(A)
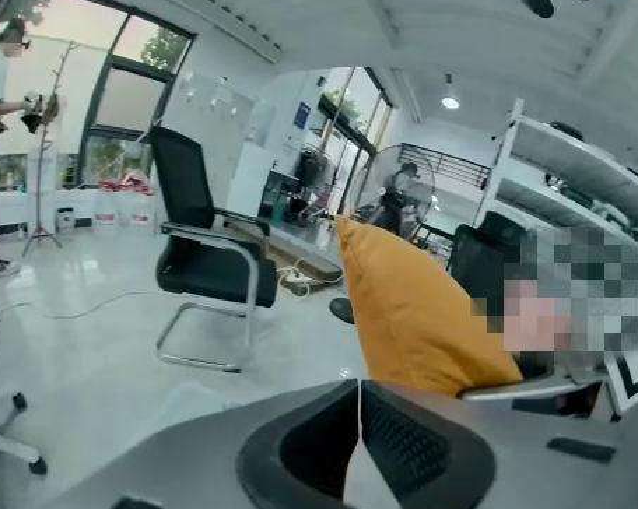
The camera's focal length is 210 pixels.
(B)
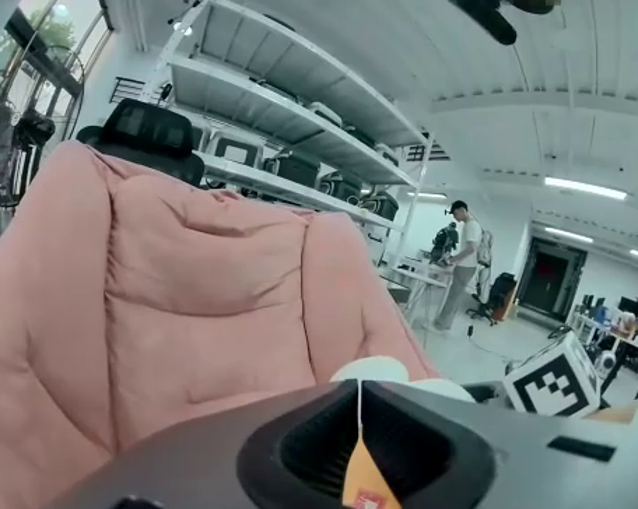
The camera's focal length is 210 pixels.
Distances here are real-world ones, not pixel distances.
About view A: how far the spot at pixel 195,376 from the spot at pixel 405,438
The spot at pixel 405,438 lies at a distance from the spot at pixel 195,376 of about 112.1 centimeters.
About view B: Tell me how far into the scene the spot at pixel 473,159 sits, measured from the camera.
From the lens, the spot at pixel 473,159 is about 314.8 centimeters away.
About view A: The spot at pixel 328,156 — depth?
The camera sees the spot at pixel 328,156 at a depth of 542.6 centimeters.
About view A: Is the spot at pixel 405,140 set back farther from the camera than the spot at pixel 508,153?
yes
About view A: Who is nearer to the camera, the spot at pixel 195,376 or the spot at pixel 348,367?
Looking at the spot at pixel 195,376 and the spot at pixel 348,367, what sits nearer the lens is the spot at pixel 195,376.
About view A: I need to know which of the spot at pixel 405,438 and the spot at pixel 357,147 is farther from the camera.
Between the spot at pixel 357,147 and the spot at pixel 405,438, the one that lies farther from the camera is the spot at pixel 357,147.
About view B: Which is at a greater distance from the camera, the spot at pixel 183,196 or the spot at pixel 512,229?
Depth comparison of the spot at pixel 183,196 and the spot at pixel 512,229: the farther is the spot at pixel 512,229.
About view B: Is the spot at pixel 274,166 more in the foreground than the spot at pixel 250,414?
no
